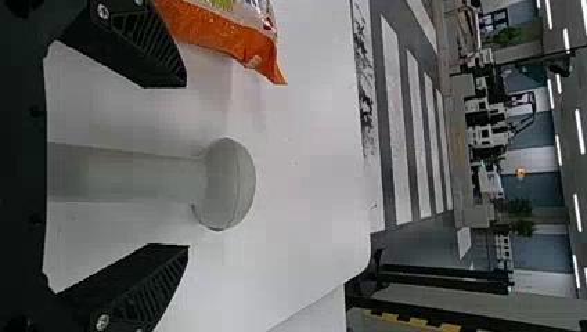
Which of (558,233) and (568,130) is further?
(558,233)

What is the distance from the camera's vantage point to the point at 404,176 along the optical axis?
3343 mm

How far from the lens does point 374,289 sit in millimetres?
2285

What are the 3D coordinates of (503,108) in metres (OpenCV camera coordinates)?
(5.826, -1.598, 8.478)

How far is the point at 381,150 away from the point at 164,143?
2.725 m

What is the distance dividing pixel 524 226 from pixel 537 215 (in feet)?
2.133

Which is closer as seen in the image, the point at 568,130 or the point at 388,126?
the point at 388,126

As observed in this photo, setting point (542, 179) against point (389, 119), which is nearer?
point (389, 119)

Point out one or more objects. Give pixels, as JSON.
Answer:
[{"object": "scanner", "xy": [130, 172]}]

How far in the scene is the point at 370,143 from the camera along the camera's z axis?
2620 mm

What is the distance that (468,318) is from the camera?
1.156m

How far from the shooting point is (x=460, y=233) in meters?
6.130

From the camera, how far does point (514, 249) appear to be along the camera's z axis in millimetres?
11924

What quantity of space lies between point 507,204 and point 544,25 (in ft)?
22.518

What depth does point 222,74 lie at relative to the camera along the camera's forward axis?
0.300 metres

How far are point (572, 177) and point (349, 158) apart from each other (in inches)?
516.22

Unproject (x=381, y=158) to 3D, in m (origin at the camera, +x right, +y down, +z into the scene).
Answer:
(0.772, -0.059, 2.796)

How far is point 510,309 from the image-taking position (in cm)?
203.1
